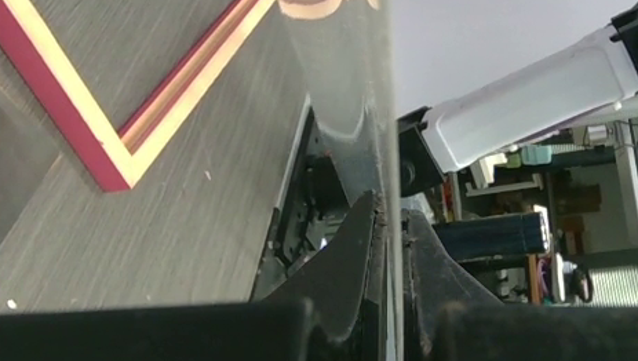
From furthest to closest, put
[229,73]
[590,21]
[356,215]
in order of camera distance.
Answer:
[590,21] > [229,73] > [356,215]

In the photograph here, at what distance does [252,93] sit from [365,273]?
18.97 inches

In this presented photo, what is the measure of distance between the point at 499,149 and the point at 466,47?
1.158 ft

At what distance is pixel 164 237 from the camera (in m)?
0.429

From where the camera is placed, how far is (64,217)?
35.5 cm

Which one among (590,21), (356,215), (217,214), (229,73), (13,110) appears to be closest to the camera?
(356,215)

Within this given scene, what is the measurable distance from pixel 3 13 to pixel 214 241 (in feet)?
0.737

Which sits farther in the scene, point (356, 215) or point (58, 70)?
point (58, 70)

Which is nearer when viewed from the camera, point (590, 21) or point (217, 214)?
point (217, 214)

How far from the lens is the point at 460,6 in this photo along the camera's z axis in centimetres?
79.6

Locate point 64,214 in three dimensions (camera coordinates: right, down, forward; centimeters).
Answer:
(-13.8, 1.8, 35.5)

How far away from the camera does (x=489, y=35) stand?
82.4 cm

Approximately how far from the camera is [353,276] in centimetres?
9.4

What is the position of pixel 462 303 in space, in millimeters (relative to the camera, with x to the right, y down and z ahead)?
(20, 17, 81)

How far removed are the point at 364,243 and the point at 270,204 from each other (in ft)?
1.522

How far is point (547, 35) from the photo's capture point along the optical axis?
0.805 m

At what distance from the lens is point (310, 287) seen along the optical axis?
0.090m

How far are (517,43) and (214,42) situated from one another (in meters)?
0.501

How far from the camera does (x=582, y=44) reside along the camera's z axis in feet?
1.607

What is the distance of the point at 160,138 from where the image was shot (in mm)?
408

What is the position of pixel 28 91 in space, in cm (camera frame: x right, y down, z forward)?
(-15.4, -4.9, 34.4)

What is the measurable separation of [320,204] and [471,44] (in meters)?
0.384

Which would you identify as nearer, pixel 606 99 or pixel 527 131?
pixel 606 99
